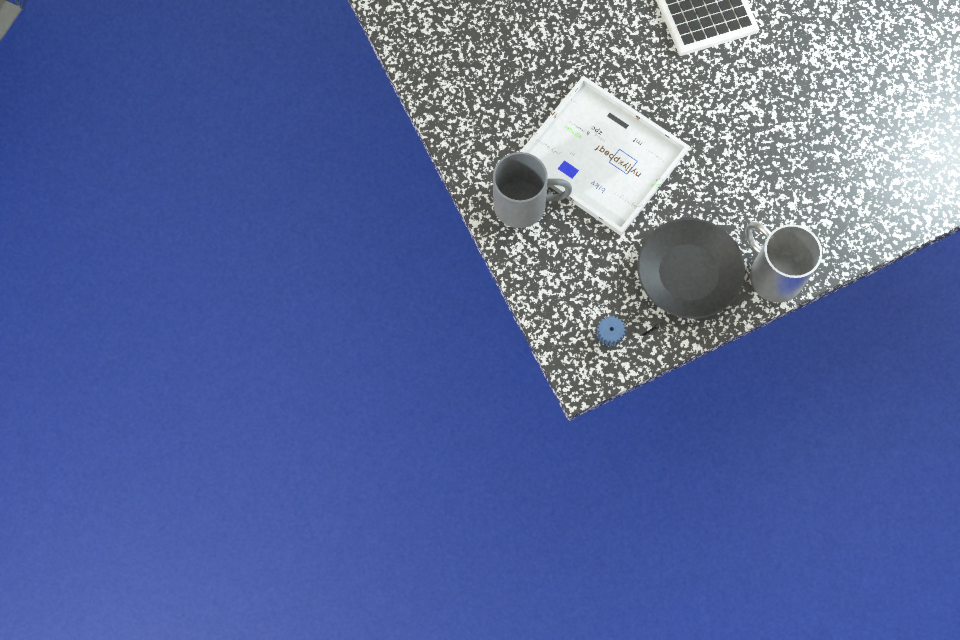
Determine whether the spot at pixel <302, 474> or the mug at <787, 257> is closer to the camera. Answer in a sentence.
The mug at <787, 257> is closest.
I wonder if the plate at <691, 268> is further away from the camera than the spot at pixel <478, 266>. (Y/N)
N
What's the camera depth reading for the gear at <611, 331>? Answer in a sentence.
I'd say 1.69 m.
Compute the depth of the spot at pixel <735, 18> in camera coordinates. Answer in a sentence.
It's 1.85 m away.
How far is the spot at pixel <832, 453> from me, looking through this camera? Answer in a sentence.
The camera is 2.57 m from the spot at pixel <832, 453>.
